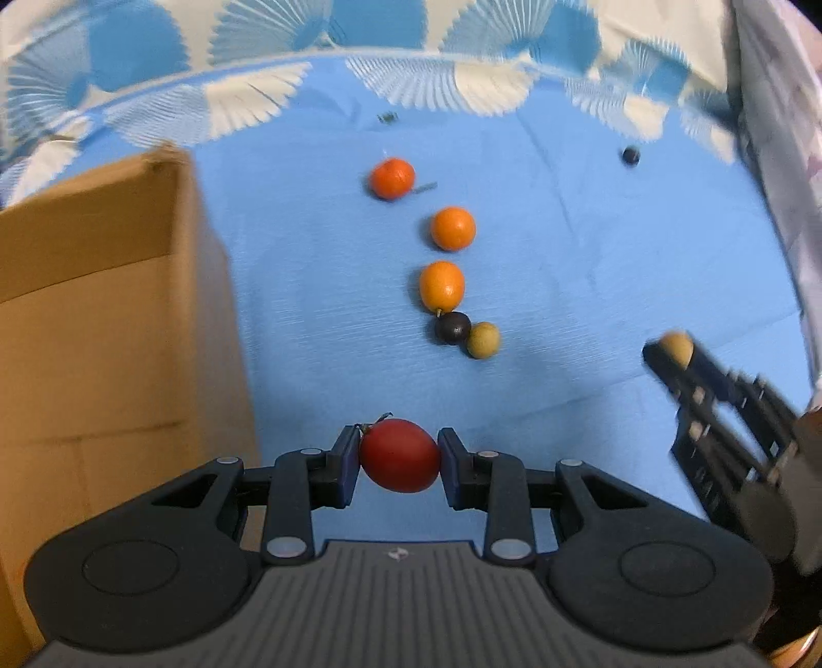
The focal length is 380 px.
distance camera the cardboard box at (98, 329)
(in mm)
I'd say 220 mm.

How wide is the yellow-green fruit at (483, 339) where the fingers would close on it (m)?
Probably around 0.026 m.

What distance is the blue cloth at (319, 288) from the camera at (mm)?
288 mm or so.

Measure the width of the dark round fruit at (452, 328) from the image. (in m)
About 0.027 m across.

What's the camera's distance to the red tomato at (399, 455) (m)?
It's roughly 0.126 m from the lens.

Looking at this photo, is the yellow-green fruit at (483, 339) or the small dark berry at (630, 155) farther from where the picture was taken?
The small dark berry is the more distant one.

